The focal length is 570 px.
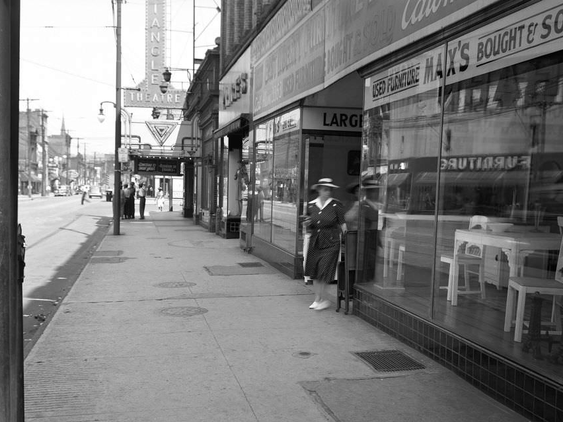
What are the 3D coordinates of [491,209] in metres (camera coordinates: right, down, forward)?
(2.54, -0.02, 6.93)

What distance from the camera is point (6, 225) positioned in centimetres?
251

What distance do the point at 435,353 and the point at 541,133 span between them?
3279 mm

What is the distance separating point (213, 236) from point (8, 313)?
15928mm

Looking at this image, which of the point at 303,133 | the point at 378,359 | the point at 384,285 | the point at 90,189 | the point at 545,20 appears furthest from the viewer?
the point at 90,189

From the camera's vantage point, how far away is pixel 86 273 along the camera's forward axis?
10.7 m

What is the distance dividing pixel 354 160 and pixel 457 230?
4.79 metres

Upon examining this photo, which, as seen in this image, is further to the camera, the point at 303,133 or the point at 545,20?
the point at 303,133

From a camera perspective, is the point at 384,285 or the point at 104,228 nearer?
the point at 384,285

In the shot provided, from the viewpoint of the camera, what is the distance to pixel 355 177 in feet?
36.5

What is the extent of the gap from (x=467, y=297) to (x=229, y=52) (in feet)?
44.1

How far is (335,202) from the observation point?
773cm

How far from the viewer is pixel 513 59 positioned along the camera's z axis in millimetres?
4982

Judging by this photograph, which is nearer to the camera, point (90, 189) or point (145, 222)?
point (145, 222)

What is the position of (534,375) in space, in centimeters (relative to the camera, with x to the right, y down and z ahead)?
(182, 119, 414)

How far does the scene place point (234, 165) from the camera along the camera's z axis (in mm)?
17607

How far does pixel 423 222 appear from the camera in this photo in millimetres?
6696

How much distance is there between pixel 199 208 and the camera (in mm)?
23589

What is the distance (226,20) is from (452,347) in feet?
49.8

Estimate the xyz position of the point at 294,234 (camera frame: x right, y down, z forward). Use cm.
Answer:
(24, 43, 1049)

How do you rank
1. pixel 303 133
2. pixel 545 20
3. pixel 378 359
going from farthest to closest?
1. pixel 303 133
2. pixel 378 359
3. pixel 545 20

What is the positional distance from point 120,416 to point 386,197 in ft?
14.3

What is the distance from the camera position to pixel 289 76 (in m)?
10.6
